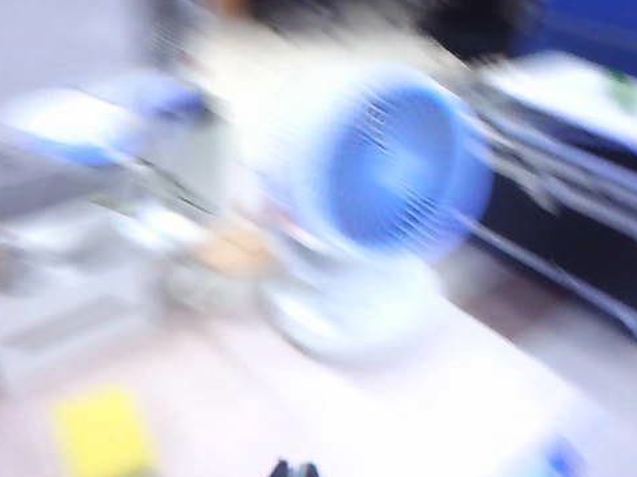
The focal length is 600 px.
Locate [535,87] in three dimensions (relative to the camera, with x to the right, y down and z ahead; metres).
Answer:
(0.698, -0.489, 1.908)

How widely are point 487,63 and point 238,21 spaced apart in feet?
7.97

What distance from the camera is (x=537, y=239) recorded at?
1.95 m

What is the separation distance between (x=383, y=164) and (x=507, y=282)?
163.4 cm

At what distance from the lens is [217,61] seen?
3869 millimetres

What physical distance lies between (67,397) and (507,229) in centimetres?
166.8

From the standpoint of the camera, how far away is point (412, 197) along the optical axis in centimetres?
61.3

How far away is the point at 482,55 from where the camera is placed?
8.828 feet

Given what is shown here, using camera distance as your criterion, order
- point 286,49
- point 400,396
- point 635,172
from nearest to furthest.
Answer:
point 400,396 < point 635,172 < point 286,49

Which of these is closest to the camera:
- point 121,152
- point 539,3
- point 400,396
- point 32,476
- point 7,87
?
point 32,476

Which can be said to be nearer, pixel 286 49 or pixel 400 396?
pixel 400 396

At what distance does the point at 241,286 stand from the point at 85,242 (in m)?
0.18

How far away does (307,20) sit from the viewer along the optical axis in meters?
4.63

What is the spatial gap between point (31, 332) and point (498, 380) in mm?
501

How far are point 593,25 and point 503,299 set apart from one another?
105.1cm

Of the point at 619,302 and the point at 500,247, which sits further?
the point at 500,247

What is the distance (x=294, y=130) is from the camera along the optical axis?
56.7cm

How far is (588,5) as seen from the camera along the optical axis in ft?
6.97

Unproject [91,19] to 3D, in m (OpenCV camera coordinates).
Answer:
(-0.319, -0.310, 0.873)

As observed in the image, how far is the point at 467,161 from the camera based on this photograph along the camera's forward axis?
62.4 cm

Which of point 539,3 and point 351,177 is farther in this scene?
point 539,3

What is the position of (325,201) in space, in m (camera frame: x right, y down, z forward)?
(0.006, -0.036, 0.576)

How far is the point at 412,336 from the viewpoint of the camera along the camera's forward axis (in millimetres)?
699
